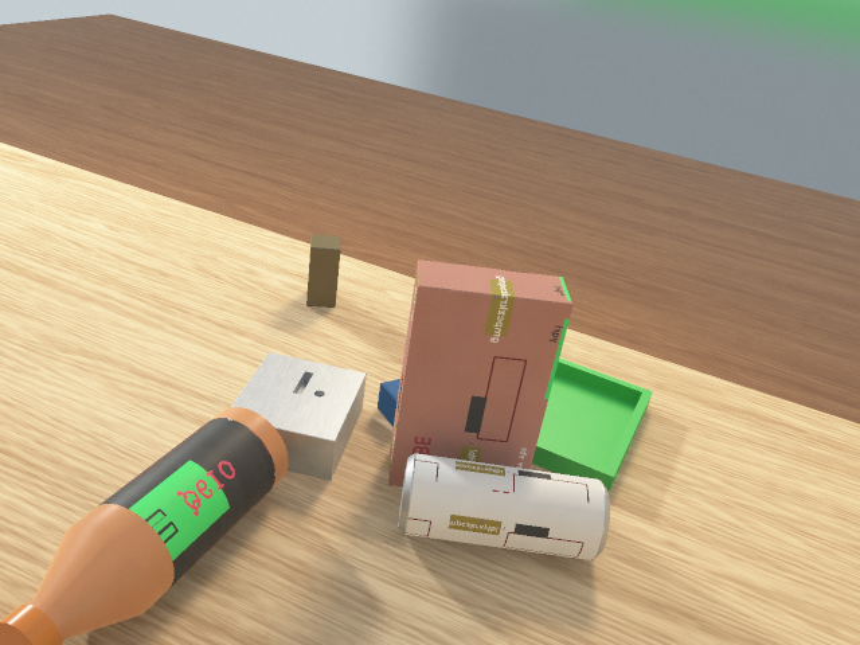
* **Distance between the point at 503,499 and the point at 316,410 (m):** 0.156
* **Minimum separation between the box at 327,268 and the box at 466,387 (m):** 0.223
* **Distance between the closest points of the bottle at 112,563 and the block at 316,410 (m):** 0.012
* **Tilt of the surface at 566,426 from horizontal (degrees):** 0
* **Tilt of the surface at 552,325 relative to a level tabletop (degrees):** 90
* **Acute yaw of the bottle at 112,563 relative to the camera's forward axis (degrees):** 21
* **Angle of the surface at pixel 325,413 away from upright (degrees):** 90
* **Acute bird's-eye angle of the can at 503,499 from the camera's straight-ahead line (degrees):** 88
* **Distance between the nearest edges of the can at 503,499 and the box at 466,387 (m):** 0.009
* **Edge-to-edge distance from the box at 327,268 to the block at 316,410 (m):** 0.148
